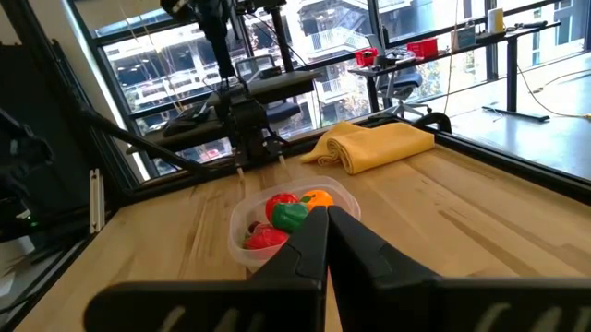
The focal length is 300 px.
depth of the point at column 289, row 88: 124 centimetres.
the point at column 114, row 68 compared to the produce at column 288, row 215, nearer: The produce at column 288, row 215.
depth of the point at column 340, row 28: 346 centimetres.
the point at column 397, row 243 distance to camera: 36 centimetres.
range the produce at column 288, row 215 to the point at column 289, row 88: 95 centimetres.
